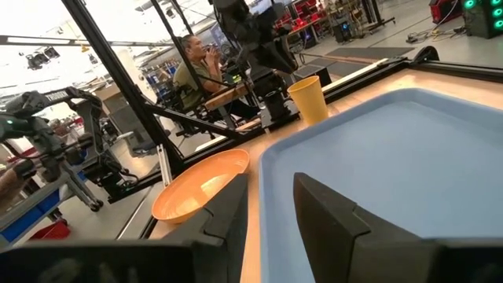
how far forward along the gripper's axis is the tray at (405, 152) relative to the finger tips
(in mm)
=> 261
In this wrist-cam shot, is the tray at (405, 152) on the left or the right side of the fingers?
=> right
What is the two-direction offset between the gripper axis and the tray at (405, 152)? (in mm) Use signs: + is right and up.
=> 226, -97
